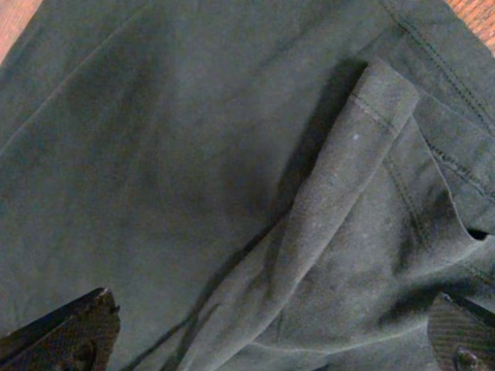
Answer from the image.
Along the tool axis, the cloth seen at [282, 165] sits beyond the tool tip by 13 centimeters.
